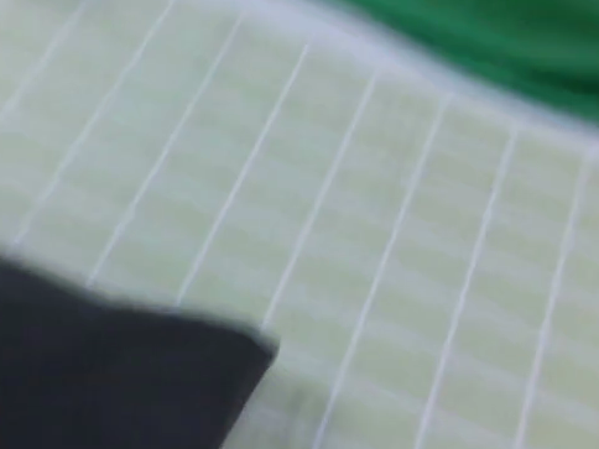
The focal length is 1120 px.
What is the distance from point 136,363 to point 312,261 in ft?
0.54

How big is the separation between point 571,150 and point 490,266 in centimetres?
13.4

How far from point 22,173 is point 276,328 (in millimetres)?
178

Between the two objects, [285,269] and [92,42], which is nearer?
[285,269]

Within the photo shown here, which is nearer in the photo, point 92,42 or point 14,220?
point 14,220

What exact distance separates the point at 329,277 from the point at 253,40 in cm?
20.9

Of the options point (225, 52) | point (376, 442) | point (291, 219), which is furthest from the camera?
point (225, 52)

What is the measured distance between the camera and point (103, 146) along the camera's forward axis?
2.258 ft

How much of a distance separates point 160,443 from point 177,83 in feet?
0.98

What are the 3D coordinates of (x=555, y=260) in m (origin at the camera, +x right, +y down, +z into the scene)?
(0.156, 0.023, 0.713)

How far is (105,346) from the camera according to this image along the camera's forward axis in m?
0.53

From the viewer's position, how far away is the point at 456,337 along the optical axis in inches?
25.72

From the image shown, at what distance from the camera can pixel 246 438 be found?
0.57 meters

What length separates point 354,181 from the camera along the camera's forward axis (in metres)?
0.72

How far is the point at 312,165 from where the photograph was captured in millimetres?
720

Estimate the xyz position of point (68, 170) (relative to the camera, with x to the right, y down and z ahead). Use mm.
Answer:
(-139, -33, 669)

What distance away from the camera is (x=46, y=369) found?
1.715 feet

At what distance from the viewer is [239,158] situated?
0.71m

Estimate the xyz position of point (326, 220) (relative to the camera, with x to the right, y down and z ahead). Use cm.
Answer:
(1.6, -0.2, 69.1)

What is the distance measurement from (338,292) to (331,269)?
0.057ft

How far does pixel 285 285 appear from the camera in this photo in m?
0.65

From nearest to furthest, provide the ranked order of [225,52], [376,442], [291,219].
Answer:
[376,442]
[291,219]
[225,52]
